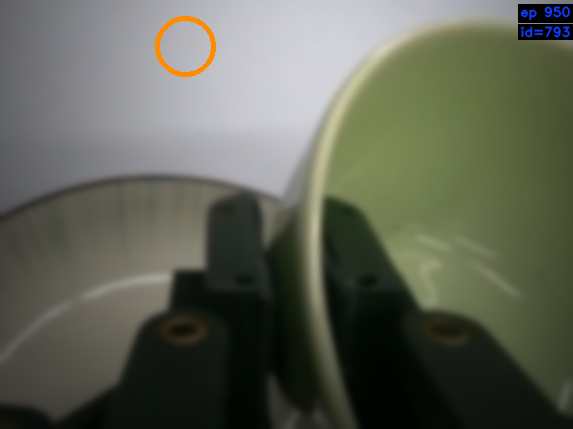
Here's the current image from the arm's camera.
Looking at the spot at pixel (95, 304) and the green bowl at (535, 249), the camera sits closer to the green bowl at (535, 249).
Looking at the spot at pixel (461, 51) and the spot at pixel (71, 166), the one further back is the spot at pixel (71, 166).
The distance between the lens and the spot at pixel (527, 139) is thirteen centimetres.
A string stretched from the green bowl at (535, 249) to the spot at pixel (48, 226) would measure fourteen centimetres.
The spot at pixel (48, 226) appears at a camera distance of seventeen centimetres.
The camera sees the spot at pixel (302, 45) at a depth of thirty-three centimetres.
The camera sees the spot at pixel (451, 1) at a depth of forty-two centimetres.
